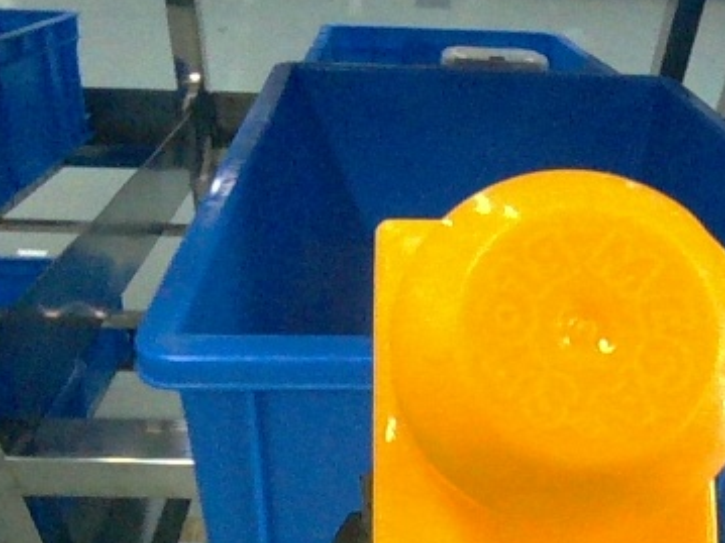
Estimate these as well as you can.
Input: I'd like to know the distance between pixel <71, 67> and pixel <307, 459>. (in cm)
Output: ~91.1 centimeters
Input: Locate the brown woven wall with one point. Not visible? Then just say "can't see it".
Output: can't see it
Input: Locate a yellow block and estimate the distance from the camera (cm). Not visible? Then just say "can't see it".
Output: <560, 507>, 6.1 centimeters
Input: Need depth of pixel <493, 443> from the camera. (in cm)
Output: ~6.0 centimeters
